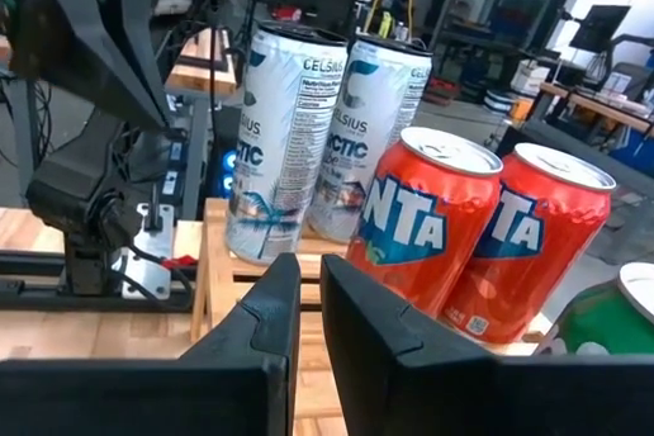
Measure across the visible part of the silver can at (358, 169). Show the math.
Physical span ~ 15.3 cm
Edge pixels: (337, 241), (396, 42)
Span in the image = sqrt((396 - 337)**2 + (241 - 42)**2) = 208 px
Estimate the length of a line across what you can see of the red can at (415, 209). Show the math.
Physical span ~ 6.1 cm
Edge pixels: (370, 185), (476, 241)
Span in the image = sqrt((476 - 370)**2 + (241 - 185)**2) = 120 px
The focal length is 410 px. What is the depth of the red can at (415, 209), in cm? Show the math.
Distance from the camera = focal length * physical span / span in the image = 410 * 6.1 / 120 = 20.8 cm
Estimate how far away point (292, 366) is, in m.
0.07
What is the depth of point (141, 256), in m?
0.45
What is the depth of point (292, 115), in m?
0.24
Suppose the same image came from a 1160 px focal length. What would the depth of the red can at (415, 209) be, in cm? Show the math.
Distance from the camera = focal length * physical span / span in the image = 1160 * 6.1 / 120 = 59.0 cm
